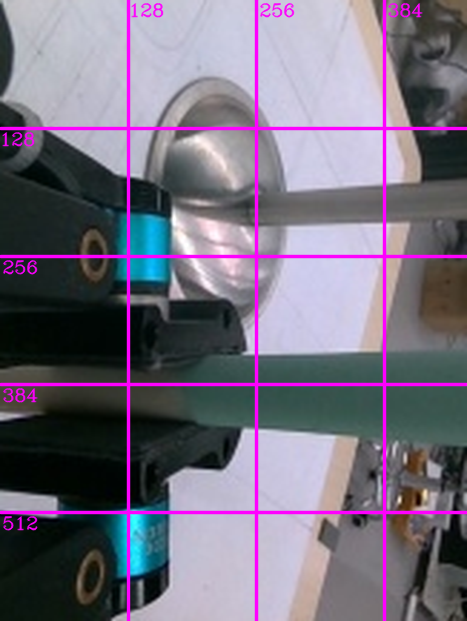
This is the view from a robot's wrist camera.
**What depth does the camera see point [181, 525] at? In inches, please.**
13.5 inches.

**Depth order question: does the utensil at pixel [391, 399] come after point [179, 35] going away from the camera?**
No.

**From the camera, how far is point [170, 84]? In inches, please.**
12.4 inches.

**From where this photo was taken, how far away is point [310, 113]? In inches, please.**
17.8 inches.

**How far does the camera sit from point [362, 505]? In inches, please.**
95.2 inches.

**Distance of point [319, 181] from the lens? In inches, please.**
18.6 inches.

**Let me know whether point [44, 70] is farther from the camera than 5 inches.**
Yes.

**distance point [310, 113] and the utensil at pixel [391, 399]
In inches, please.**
16.1 inches.

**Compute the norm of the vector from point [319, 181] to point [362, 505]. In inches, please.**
85.4 inches.

